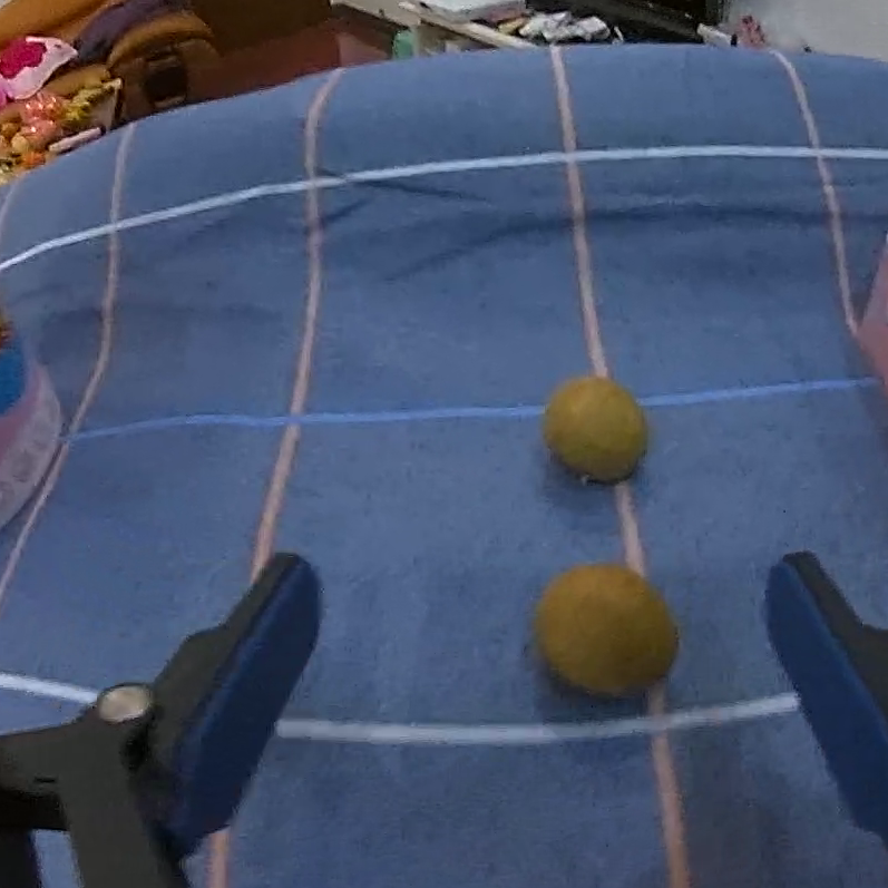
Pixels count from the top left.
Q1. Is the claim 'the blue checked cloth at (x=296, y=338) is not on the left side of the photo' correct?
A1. no

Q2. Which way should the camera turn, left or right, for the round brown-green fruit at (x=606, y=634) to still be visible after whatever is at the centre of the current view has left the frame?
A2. right

